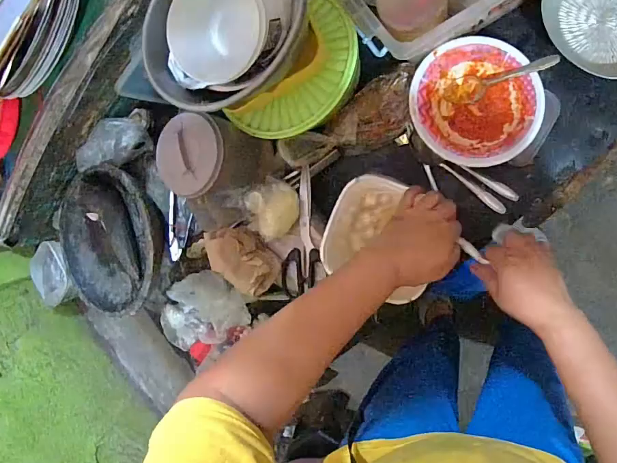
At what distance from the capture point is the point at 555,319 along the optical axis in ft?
1.288

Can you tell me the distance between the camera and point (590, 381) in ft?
1.125

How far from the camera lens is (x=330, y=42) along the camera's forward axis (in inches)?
19.67

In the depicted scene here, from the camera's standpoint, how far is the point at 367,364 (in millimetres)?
1215

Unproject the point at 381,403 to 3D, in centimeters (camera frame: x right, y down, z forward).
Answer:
(10.7, 28.4, 64.9)

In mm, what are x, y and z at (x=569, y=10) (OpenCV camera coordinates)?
(334, -307, 431)

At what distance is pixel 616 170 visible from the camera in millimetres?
941

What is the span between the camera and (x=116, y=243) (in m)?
0.627

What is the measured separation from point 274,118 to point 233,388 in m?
0.337

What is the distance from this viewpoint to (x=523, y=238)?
0.462m

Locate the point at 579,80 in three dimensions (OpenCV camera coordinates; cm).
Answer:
(36.7, -21.4, 46.9)

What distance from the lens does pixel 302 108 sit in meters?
0.520

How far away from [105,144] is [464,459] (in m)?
0.655

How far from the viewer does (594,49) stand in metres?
0.429
